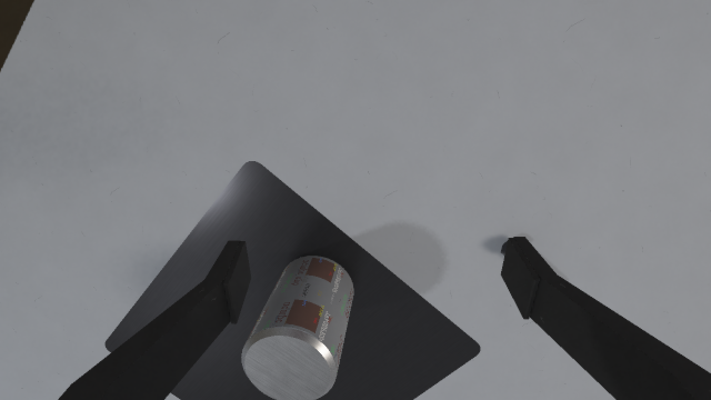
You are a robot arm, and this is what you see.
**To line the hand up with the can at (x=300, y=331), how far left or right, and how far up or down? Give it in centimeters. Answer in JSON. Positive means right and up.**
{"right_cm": -4.6, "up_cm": -13.1}

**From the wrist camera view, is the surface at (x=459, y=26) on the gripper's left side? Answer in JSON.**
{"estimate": false}

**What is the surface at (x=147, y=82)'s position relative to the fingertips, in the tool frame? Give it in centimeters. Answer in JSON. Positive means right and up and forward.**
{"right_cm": -18.1, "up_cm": 1.4, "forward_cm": 23.0}

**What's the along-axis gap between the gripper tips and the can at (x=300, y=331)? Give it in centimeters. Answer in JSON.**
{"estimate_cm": 8.7}

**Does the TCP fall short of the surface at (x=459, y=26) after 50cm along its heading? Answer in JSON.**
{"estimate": false}

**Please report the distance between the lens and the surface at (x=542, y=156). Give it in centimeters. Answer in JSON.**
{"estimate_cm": 32.8}

